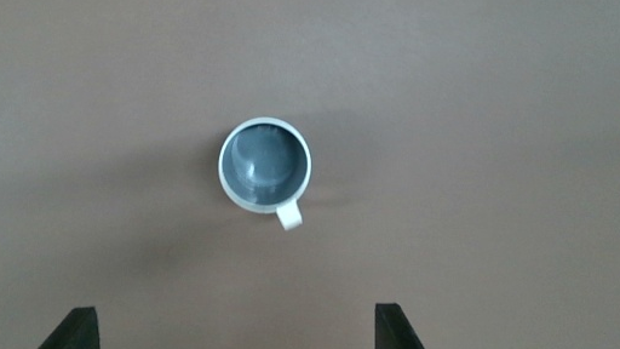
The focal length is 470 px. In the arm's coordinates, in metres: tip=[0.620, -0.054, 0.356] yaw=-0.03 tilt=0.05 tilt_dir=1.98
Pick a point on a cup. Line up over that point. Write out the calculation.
Cup: at (263, 155)
Spot straight below the gripper: (262, 176)
Error right in the picture ≈ 0.001 m
Error up in the picture ≈ 0.022 m
Picture right, in the arm's axes = (cos(yaw), sin(yaw)) = (cos(-0.03), sin(-0.03)) = (1.000, -0.030)
Picture up, in the arm's axes = (-sin(yaw), cos(yaw)) = (0.030, 1.000)
Move = error right × picture right + error up × picture up = 0.001 × (1.000, -0.030) + 0.022 × (0.030, 1.000) = (0.002, 0.022) m
Target = tip + move = (0.620, -0.054) + (0.002, 0.022) = (0.622, -0.032) m
Distance to move = √(0.002² + 0.022²) = 0.022 m
Lined up before the move (within 0.02 m)? 0.022 ≥ 0.02, so no
